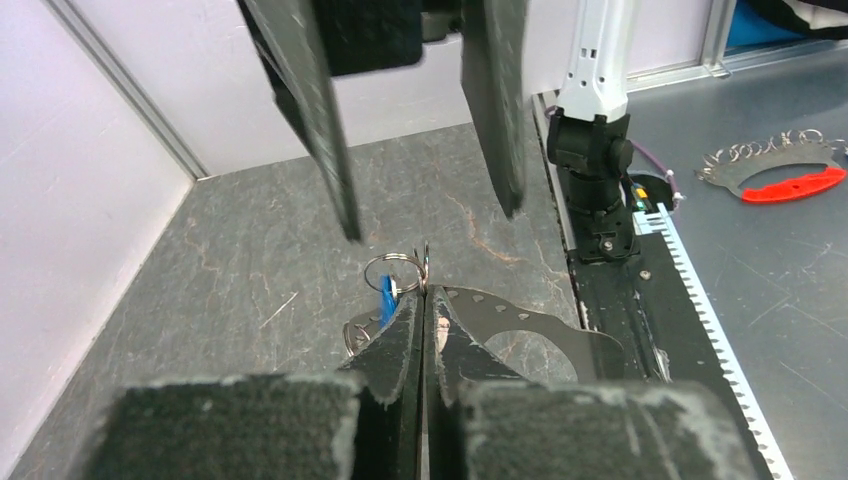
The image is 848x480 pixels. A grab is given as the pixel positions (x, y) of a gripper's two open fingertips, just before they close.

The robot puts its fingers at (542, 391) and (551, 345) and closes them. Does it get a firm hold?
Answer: No

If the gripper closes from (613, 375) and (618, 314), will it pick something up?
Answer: No

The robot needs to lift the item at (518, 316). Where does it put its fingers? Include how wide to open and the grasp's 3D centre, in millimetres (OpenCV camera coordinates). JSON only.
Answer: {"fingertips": [[503, 337], [519, 299]], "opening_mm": 50, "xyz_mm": [86, 82, 462]}

